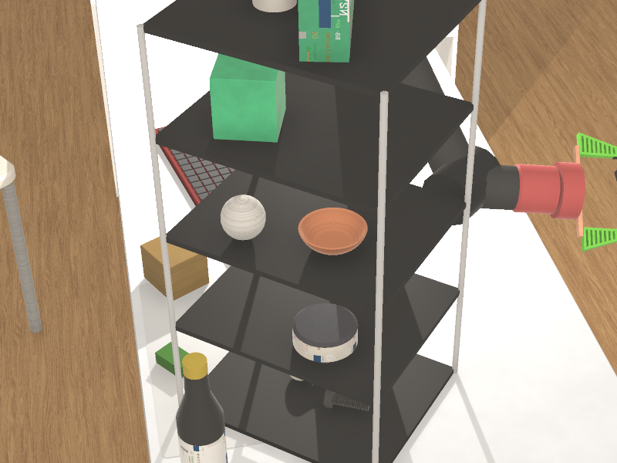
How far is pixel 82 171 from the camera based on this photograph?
351.1 centimetres

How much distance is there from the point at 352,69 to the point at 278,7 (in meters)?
0.152

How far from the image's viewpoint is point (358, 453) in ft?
5.504

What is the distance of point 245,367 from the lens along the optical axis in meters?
1.813

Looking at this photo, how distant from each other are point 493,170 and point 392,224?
0.175 m

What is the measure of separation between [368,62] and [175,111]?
43.99 inches

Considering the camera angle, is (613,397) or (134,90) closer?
(613,397)

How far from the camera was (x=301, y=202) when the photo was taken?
5.344 ft

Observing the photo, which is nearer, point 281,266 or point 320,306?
point 281,266

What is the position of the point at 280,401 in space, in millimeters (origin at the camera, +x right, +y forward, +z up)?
(-40, 1757, -239)

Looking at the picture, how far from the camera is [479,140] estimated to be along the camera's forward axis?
7.530 ft

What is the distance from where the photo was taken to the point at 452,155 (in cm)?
166.8

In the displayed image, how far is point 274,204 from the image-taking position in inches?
64.05

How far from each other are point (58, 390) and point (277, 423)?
1216 mm

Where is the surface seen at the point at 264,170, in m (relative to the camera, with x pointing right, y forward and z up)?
(-0.050, 1.427, 0.070)

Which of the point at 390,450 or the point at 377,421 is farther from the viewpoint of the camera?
the point at 390,450

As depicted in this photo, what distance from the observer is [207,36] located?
137.2 centimetres
